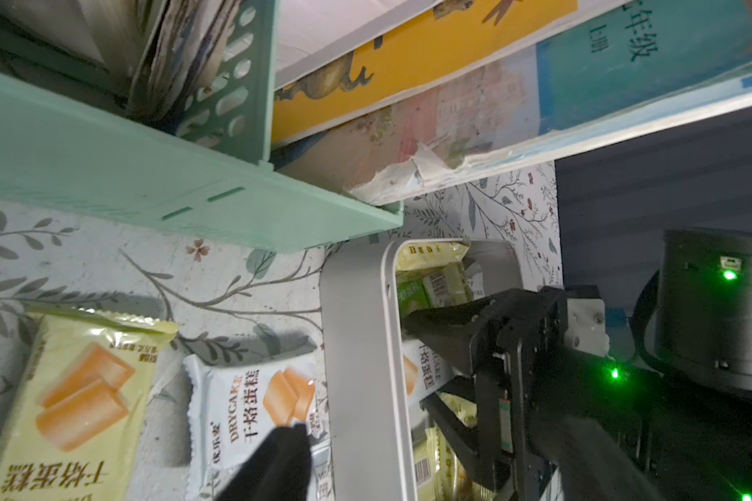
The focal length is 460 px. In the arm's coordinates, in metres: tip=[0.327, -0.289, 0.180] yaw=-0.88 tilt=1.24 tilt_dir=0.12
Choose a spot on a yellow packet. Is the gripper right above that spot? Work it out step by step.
Yellow packet: at (62, 461)
Where the gripper would land: (89, 436)
Error right in the picture ≈ -0.007 m
Error up in the picture ≈ -0.006 m
Picture right, in the arm's axes = (cos(yaw), sin(yaw)) = (cos(-0.88), sin(-0.88)) = (0.637, -0.771)
Picture up, in the arm's axes = (-sin(yaw), cos(yaw)) = (0.771, 0.637)
Move = error right · picture right + error up · picture up = -0.007 · (0.637, -0.771) + (-0.006) · (0.771, 0.637) = (-0.009, 0.002) m
Goal = tip + move = (0.327, -0.289) + (-0.009, 0.002) = (0.318, -0.287) m
Length of the move = √((-0.009)² + 0.002²) = 0.009 m
Lined up (within 0.02 m)? 0.009 < 0.02, so yes
